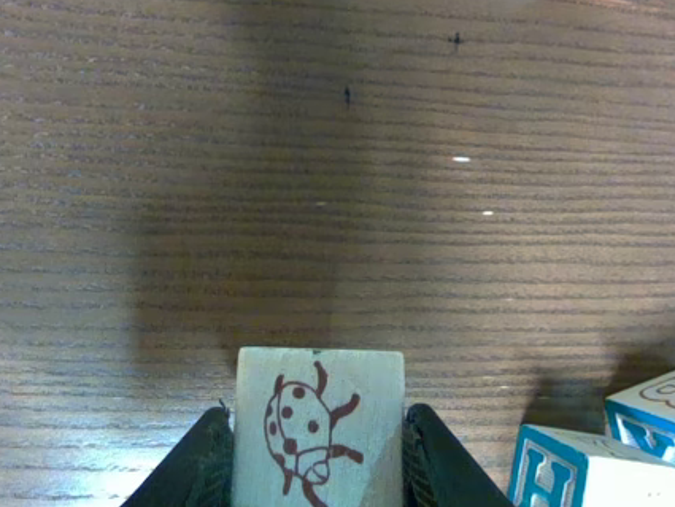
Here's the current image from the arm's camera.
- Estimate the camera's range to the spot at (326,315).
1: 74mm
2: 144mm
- 2: 144mm
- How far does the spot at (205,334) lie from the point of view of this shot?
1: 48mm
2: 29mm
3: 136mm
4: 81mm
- 3: 136mm
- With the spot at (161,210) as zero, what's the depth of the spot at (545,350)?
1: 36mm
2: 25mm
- 2: 25mm
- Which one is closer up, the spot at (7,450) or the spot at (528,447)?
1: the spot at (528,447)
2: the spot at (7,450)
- 2: the spot at (7,450)
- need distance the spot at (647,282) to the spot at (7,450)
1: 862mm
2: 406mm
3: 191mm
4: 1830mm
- 3: 191mm
